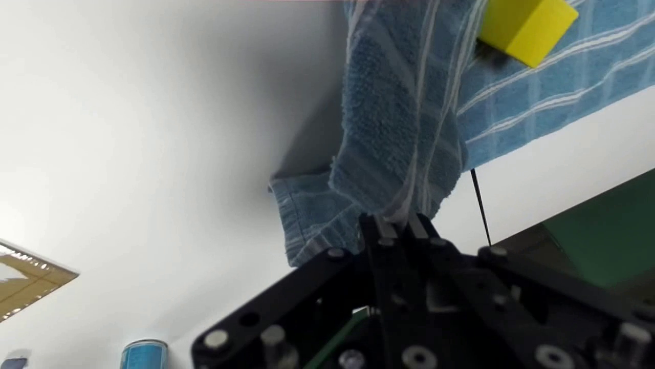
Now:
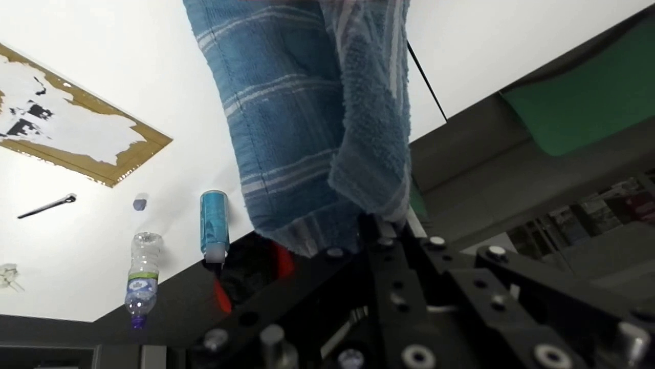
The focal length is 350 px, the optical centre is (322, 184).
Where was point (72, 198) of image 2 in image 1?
out of view
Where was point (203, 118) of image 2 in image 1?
[136, 245]
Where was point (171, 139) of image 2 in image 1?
[75, 274]
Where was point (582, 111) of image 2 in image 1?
[623, 232]
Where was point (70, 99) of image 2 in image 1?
out of view
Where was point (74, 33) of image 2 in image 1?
out of view
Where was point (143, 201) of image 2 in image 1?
[22, 360]
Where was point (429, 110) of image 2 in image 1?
[471, 236]
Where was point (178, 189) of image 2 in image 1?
[84, 342]
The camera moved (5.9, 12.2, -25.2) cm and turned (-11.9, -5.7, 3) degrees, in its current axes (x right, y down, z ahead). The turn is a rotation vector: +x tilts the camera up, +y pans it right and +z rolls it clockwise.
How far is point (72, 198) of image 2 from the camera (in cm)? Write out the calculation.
Same point in image 1: out of view, so can't triangulate
Depth by eye ≈ 79.0 cm
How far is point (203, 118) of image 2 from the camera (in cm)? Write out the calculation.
Same point in image 1: (136, 245)
Lens distortion: small
Without the rotation = (136, 245) rotated by (11.9, 5.7, -3) degrees = (183, 179)
Disparity in y = 179 − 118 = 61 px
Pixels from centre = 179 − 184 = -5 px
Depth = (focal length × move down − pixels from centre × move ahead) / disparity = (350 × 12.2 − (-5) × (-25.2)) / 61 = (4270 − 126) / 61 = 4144 / 61 = 67.9 cm
